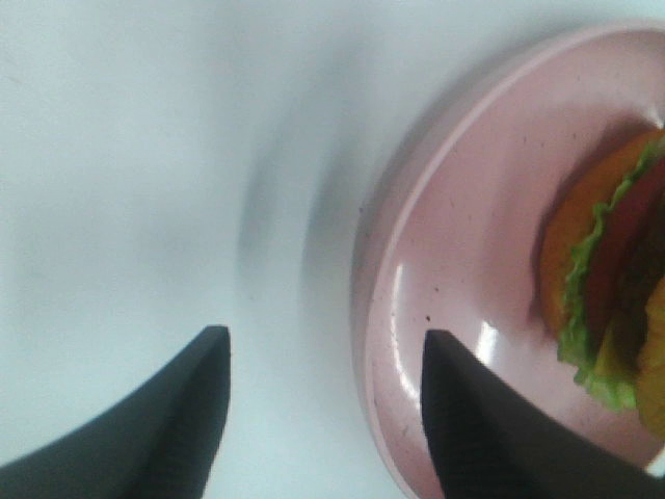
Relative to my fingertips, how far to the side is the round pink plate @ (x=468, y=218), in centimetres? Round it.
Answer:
5 to the right
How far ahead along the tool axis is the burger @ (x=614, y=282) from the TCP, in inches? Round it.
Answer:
2
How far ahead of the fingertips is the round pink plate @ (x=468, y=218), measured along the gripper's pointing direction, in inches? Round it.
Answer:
3
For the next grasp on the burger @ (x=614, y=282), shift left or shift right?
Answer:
right
